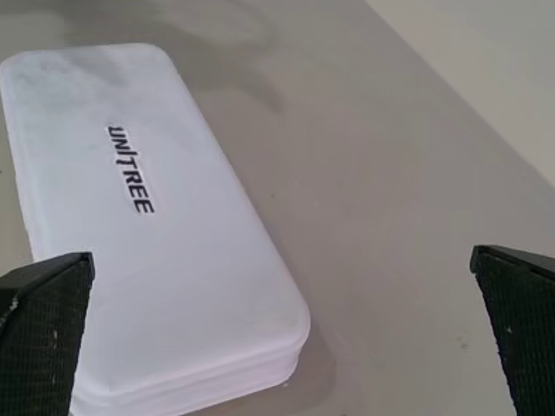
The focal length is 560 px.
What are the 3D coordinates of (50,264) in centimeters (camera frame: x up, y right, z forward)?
(-0.9, -3.7, 8.9)

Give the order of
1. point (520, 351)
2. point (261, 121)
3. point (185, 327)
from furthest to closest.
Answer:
point (261, 121), point (185, 327), point (520, 351)

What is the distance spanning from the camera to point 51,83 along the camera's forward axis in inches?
9.74

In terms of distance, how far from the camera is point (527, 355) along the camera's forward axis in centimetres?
8.6

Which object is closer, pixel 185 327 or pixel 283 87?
pixel 185 327

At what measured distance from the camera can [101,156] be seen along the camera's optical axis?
22.0cm

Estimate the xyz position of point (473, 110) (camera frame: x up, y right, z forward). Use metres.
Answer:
(0.061, 0.121, 0.361)

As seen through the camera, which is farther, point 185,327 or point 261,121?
point 261,121

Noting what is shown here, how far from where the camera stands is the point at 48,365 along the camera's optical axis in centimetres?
7.5

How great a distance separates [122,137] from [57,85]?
4.5 cm

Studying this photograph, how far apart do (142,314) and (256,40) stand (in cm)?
24.6

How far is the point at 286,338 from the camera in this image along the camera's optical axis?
181 millimetres

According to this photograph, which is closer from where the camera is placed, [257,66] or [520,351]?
[520,351]

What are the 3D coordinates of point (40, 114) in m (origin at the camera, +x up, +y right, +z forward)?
(0.040, -0.100, 0.232)

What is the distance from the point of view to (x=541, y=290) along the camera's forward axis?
0.083 meters

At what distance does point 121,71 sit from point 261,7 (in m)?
0.178

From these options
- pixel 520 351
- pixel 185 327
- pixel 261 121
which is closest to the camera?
pixel 520 351

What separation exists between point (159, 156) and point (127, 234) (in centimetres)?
4.3

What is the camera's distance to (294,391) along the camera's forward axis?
0.190 metres

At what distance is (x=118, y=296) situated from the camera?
178 millimetres

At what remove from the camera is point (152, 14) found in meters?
0.369

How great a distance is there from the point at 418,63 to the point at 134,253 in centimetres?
27.3

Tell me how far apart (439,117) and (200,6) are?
0.584 feet
